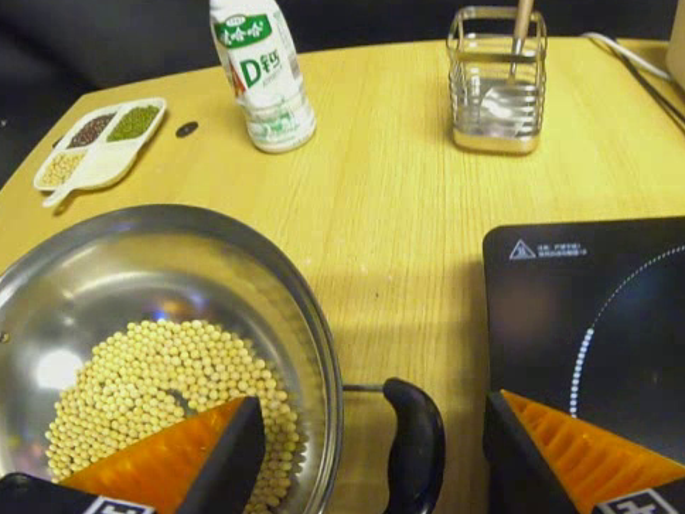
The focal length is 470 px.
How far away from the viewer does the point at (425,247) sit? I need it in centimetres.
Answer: 32.4 centimetres
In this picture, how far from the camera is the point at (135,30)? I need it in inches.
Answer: 23.8 inches
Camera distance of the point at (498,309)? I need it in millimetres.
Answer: 222 millimetres
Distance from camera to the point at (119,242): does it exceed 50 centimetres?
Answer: No
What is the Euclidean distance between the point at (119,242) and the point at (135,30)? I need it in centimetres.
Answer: 55.2 centimetres
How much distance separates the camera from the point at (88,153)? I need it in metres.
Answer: 0.477 metres
